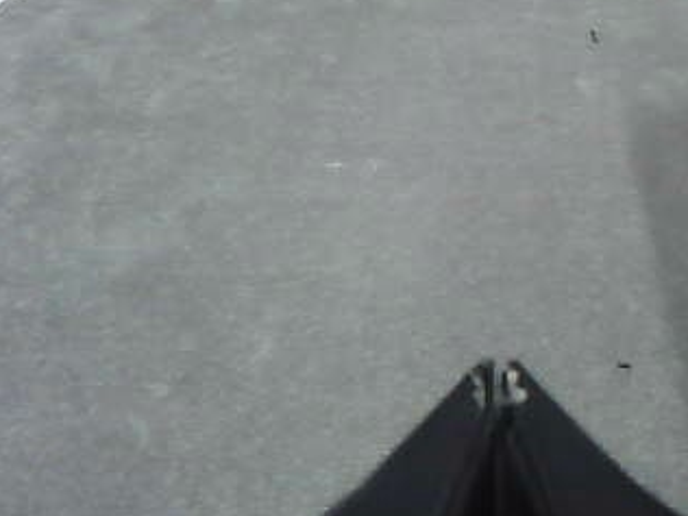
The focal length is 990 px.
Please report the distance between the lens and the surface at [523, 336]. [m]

about 0.318 meters

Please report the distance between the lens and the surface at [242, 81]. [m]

about 0.495 meters

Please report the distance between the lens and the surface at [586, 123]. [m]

about 0.424 meters

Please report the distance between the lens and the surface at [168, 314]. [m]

about 0.351 meters

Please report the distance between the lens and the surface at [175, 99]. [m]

about 0.487 meters

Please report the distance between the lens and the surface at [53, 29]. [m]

about 0.578 meters

